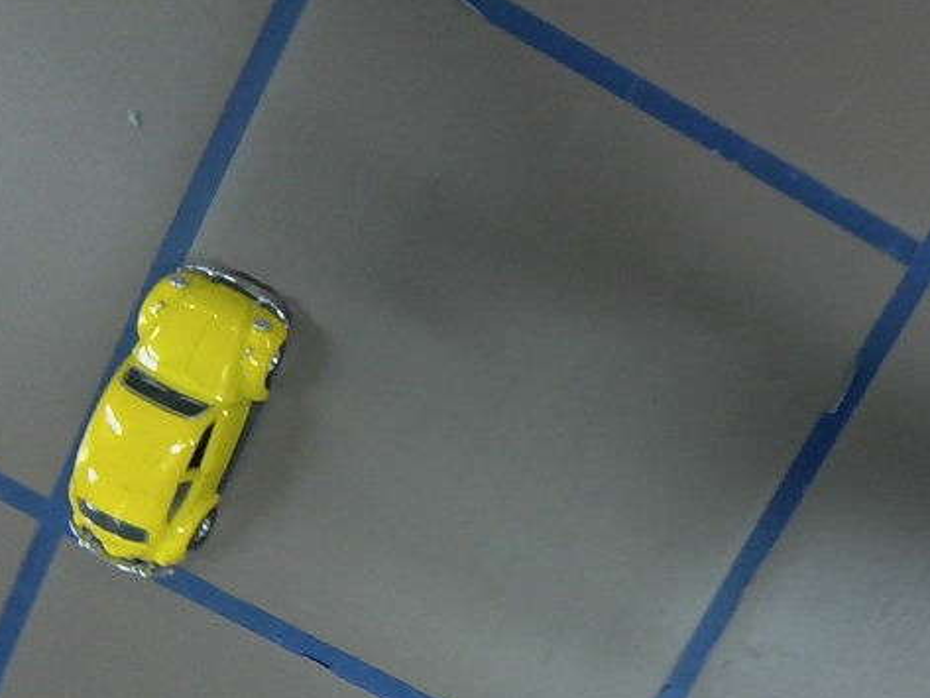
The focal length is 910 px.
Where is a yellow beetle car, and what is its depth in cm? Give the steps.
Location: (175, 411)
Edge pixels: (112, 562), (236, 271)
Size in the image = √((236 − 112)² + (562 − 271)²) = 316 px
Physical size ≈ 11.2 cm
Depth = focal length × physical size ÷ size in the image = 910 × 11.2 ÷ 316 = 32.3 cm
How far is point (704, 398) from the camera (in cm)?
32.6
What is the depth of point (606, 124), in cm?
31.1
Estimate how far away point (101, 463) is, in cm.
30.4
